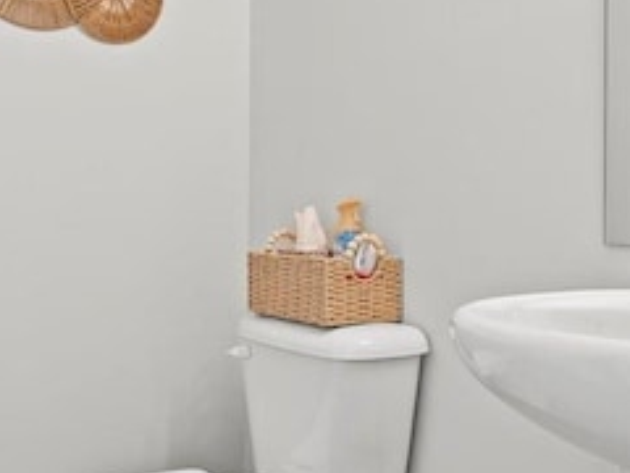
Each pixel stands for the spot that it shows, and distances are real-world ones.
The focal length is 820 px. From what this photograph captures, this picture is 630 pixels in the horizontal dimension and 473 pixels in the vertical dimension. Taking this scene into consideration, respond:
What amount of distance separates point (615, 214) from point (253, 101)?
45.4 inches

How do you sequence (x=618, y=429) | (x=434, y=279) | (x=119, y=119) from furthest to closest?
1. (x=119, y=119)
2. (x=434, y=279)
3. (x=618, y=429)

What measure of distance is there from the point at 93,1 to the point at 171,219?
22.7 inches

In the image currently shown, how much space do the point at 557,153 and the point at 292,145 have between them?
80 centimetres

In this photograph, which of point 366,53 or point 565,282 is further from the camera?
point 366,53

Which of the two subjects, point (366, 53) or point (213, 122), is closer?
point (366, 53)

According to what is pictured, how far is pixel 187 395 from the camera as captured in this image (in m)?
2.15

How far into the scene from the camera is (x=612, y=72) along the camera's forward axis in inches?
52.5

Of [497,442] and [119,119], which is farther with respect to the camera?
[119,119]

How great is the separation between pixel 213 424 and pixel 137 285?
44cm

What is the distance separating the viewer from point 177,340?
6.98ft

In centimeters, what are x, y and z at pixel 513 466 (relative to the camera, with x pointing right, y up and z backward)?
(36, -41, -150)

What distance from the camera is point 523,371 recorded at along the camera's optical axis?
0.90 m

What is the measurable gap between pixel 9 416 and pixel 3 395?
0.17ft

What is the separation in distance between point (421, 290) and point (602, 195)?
0.47m

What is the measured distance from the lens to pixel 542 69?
1.44 m

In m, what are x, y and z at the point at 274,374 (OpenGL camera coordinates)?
(-0.09, -0.29, -1.77)

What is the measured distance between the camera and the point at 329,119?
1.93 m

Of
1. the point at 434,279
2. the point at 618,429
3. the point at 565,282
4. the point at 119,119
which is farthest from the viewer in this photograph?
the point at 119,119

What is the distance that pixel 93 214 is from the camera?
1990 mm

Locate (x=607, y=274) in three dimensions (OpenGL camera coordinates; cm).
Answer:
(47, -6, -134)

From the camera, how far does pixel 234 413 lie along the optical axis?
87.8 inches

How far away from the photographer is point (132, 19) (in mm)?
2019
